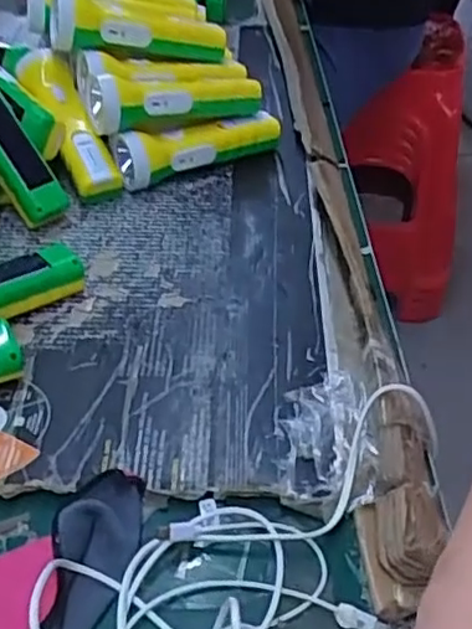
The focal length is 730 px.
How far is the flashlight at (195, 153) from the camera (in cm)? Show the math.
Edge pixels: (117, 166), (276, 117)
Real span ≈ 15.9 cm
Span in pixels = sqrt((276 - 117)^2 + (166 - 117)^2) = 166 px
Distance from the camera = focal length * real span / span in pixels = 730 * 15.9 / 166 = 69.9 cm
